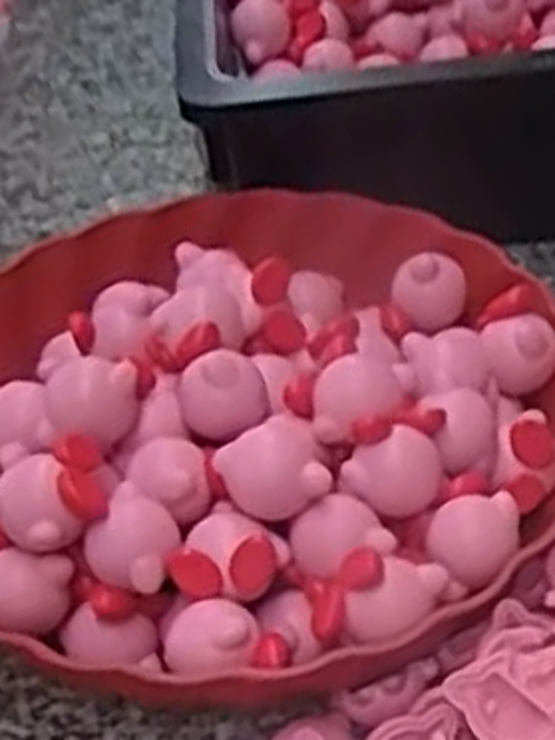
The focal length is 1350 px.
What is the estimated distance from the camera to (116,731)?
0.420m

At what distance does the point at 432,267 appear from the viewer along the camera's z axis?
508 mm

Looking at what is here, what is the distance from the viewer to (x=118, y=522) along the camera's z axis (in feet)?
1.319

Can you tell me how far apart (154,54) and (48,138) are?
0.103 meters

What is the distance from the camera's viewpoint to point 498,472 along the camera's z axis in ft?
1.447

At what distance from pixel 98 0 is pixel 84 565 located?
17.76 inches

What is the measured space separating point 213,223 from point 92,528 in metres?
0.192

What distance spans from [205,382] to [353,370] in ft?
0.155

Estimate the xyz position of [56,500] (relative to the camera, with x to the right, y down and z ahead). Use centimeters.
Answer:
(-6.5, 3.8, 40.0)

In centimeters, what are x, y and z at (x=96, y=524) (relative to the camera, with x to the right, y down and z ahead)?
(-5.4, 4.6, 40.1)

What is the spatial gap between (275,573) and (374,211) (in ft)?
0.594

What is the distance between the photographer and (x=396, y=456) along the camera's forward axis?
1.363ft

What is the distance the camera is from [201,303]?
0.465m

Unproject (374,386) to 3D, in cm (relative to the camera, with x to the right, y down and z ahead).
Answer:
(3.1, 0.6, 43.4)

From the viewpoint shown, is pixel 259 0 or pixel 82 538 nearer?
pixel 82 538

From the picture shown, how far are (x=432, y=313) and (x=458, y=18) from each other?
0.221 metres

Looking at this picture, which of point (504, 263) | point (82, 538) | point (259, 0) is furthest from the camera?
point (259, 0)

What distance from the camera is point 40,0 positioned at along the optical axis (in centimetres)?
80.4

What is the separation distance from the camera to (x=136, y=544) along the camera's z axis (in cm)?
40.3

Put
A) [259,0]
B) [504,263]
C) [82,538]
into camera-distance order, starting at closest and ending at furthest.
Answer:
[82,538] → [504,263] → [259,0]

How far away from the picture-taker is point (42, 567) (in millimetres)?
408
